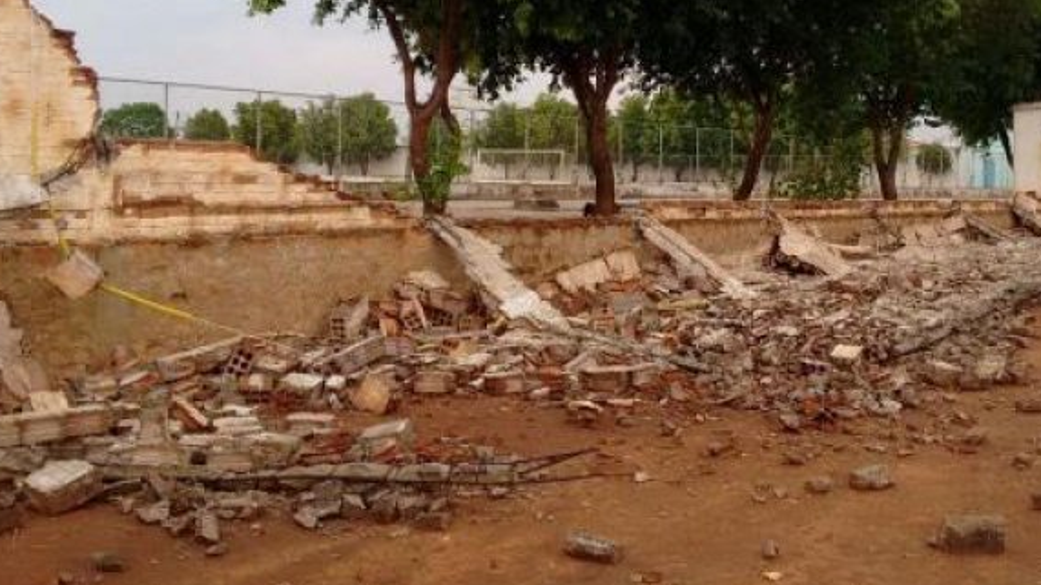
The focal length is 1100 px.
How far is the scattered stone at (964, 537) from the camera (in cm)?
547.3
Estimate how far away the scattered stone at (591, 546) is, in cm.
538.7
